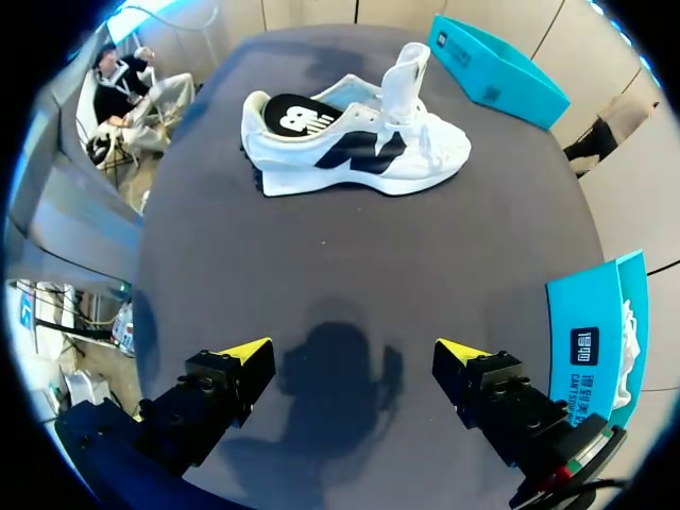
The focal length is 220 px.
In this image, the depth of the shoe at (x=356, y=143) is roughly 8 in.
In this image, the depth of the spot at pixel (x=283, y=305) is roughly 9 in.
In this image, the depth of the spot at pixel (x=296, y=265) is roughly 10 in.
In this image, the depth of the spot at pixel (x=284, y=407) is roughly 8 in.
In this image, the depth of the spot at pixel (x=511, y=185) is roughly 12 in.
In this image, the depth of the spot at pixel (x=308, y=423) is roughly 8 in.
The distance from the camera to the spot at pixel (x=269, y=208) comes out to 10 in.
